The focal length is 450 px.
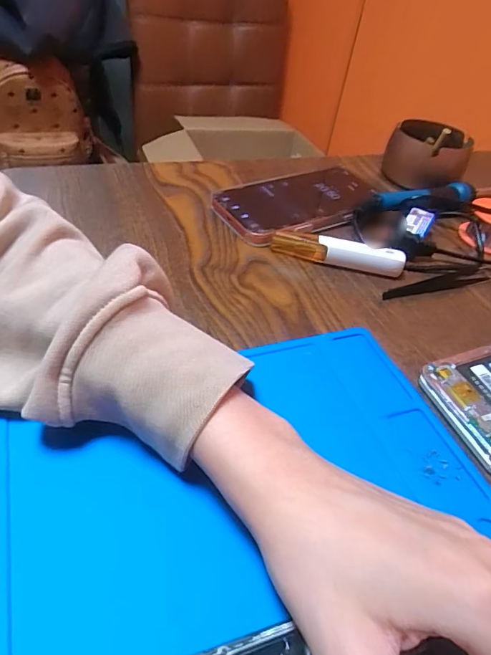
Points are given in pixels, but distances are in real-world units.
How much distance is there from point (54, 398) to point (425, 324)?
0.827ft

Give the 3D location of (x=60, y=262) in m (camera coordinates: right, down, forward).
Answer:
(-0.097, -0.034, 0.234)

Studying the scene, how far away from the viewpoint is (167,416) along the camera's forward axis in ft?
0.623

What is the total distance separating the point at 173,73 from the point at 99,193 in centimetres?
87.7

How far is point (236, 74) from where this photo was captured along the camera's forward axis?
1.165m

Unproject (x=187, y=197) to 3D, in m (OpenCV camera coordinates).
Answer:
(-0.054, -0.122, 0.417)

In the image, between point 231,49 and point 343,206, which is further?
point 231,49

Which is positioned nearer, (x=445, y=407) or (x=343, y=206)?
(x=445, y=407)

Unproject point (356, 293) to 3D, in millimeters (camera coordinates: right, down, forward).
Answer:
(86, -26, 344)

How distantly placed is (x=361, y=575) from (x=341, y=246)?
0.255m

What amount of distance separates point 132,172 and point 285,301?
22.7 cm

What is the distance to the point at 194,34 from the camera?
107.8cm

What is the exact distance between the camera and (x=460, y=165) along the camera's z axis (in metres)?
0.476

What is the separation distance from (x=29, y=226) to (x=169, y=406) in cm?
13.3

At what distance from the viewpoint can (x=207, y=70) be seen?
113.6cm

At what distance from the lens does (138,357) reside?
19.6cm

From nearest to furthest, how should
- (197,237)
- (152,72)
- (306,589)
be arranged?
1. (306,589)
2. (197,237)
3. (152,72)

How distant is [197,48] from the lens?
1102 millimetres

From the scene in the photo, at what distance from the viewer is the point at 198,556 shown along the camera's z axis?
0.191 m

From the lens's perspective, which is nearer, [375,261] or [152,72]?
[375,261]

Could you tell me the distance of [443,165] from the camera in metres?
0.477

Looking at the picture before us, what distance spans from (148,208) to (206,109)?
0.944 meters

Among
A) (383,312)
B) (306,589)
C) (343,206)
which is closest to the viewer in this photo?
(306,589)
